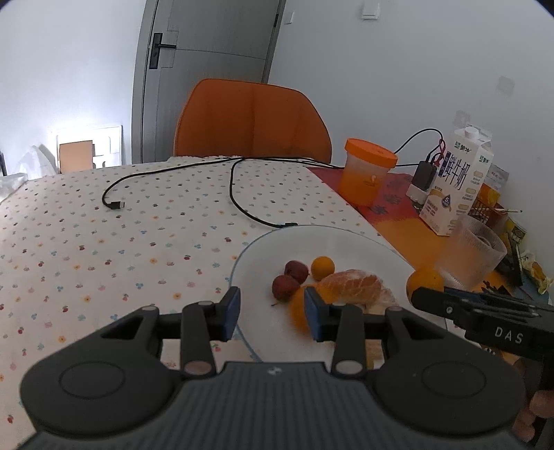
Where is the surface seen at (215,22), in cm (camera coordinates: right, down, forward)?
(-35.8, -127.9, 116.4)

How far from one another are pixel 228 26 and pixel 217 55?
216 mm

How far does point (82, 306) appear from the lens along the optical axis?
0.583ft

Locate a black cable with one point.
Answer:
(231, 189)

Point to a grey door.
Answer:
(211, 52)

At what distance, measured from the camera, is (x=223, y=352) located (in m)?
0.184

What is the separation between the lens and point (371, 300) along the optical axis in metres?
0.223

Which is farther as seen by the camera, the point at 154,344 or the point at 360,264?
the point at 360,264

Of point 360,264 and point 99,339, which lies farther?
point 360,264

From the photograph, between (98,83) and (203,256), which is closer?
(203,256)

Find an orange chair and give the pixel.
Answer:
(253, 121)

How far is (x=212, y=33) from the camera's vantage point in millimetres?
1202

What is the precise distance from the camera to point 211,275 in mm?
249

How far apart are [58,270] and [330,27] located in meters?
1.413

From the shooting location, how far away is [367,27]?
2.605ft

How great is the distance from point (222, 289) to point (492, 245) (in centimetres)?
35.8

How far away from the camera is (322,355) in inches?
7.56

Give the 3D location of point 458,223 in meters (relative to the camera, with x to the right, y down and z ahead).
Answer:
(0.237, -0.010, 0.271)

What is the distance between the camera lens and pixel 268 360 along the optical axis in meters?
0.150

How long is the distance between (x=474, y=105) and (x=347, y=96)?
0.591 m
